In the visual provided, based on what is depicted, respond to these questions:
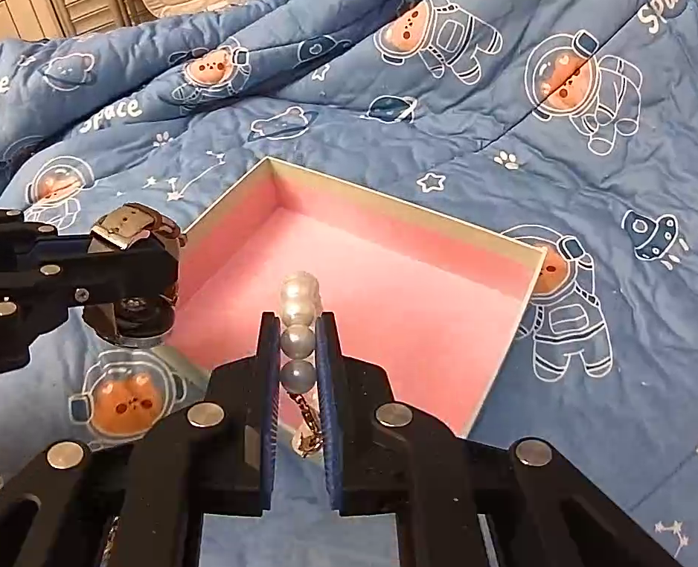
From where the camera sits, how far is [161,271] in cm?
15.8

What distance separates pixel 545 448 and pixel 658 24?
1.163 feet

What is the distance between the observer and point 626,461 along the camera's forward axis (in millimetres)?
206

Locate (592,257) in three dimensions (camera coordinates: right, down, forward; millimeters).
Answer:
(171, -12, 289)

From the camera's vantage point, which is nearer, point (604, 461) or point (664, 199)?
point (604, 461)

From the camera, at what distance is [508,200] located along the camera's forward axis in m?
0.33

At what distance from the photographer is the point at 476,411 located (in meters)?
0.19

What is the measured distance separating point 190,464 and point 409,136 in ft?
1.19

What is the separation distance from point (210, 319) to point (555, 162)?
0.945 feet

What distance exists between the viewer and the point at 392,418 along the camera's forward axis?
0.277 ft

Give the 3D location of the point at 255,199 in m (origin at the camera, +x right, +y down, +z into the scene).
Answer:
(-0.066, -0.060, 0.317)

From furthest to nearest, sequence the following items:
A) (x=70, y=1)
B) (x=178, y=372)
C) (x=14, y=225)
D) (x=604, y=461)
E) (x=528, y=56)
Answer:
(x=70, y=1), (x=528, y=56), (x=178, y=372), (x=604, y=461), (x=14, y=225)

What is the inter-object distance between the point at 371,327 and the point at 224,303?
0.10 meters

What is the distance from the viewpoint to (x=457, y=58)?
345 mm

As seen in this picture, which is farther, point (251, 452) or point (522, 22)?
point (522, 22)

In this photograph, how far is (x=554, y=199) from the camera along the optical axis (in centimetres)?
32.4

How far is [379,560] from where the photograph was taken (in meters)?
0.20
